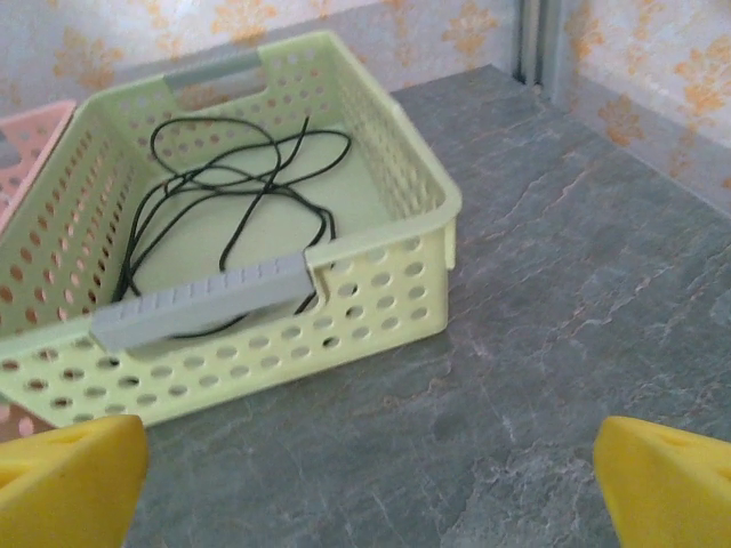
> Estimate how far from the lens the spot at pixel (237, 363) is. Answer in a sentence.
The depth is 201mm.
> what depth is the spot at pixel (252, 172) at
Tell me briefly.
Depth: 383mm.
> please estimate depth for the spot at pixel (692, 183)
Answer in a sentence.
It's 346mm away.
> Can you tell how far the spot at pixel (423, 339) is from the camera? Answer in a sentence.
It's about 231mm away.
> Does the spot at pixel (42, 280) lie beyond 120mm of the camera?
Yes
> what's the real distance the spot at pixel (423, 339) to the spot at pixel (300, 74)
Answer in a sentence.
My estimate is 272mm.
